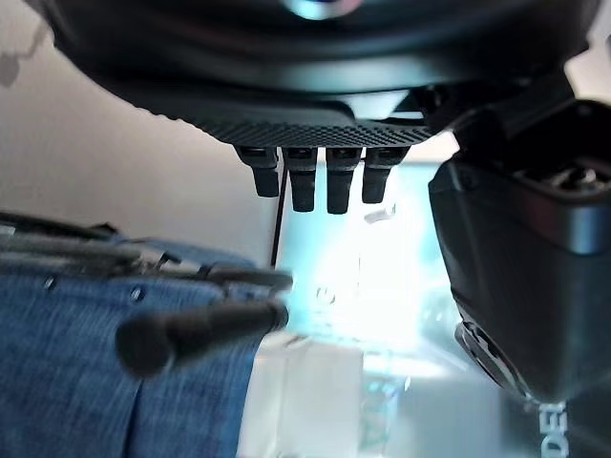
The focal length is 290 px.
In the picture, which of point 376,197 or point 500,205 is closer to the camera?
point 500,205

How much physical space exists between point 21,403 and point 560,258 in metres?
0.247

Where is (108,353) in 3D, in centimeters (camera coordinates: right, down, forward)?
(-12.4, 6.6, 17.0)

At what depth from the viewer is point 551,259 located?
6.8 centimetres

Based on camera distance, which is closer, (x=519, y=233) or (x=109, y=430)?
(x=519, y=233)

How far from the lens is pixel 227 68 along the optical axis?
0.176ft

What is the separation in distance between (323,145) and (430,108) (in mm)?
32

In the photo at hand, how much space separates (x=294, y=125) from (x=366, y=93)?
0.72 inches

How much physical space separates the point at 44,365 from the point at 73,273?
55 mm

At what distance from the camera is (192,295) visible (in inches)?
7.24

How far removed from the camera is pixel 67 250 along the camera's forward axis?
187 millimetres

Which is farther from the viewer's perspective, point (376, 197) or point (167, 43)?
point (376, 197)

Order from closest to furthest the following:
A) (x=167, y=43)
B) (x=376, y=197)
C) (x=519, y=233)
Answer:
(x=167, y=43), (x=519, y=233), (x=376, y=197)

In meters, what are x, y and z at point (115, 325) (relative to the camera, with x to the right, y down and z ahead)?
(-0.125, 0.052, 0.178)

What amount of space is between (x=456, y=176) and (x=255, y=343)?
0.073 m

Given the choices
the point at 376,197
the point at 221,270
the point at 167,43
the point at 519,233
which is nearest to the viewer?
the point at 167,43

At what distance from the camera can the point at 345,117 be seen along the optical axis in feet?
0.216

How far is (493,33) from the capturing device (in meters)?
0.048

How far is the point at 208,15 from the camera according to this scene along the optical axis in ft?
0.150

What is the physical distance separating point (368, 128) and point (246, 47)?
0.033 meters

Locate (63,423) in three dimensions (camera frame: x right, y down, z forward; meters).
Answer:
(-0.142, 0.101, 0.159)

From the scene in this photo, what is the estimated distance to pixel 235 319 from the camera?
0.067 m

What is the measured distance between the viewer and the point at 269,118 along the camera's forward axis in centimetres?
6.5
